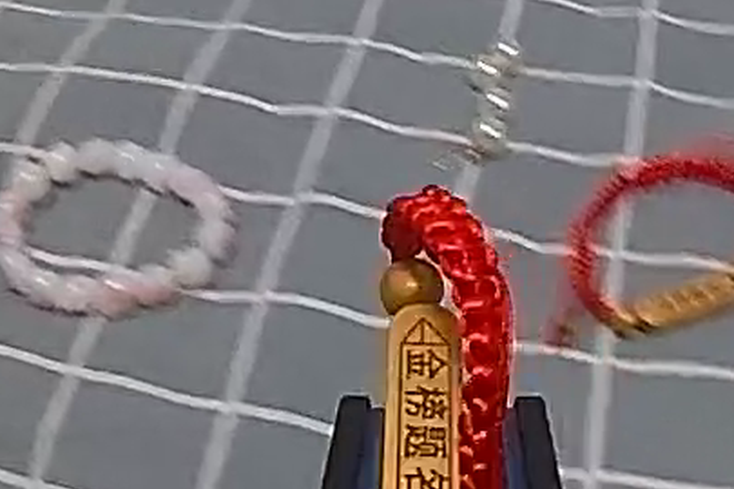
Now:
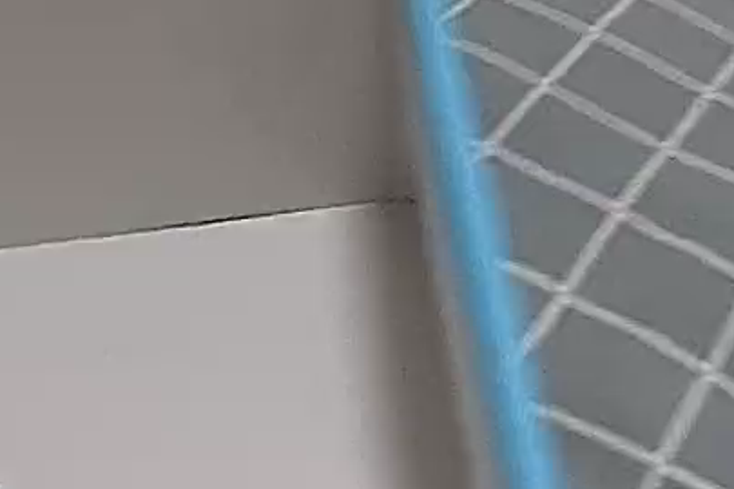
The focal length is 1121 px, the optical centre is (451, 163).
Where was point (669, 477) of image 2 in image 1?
out of view
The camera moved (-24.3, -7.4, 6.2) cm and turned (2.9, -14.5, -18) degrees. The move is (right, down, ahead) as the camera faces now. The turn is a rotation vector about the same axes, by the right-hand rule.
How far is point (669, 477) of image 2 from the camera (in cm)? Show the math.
Match in image 1: out of view, so can't triangulate
Depth by eye ≈ 29.1 cm
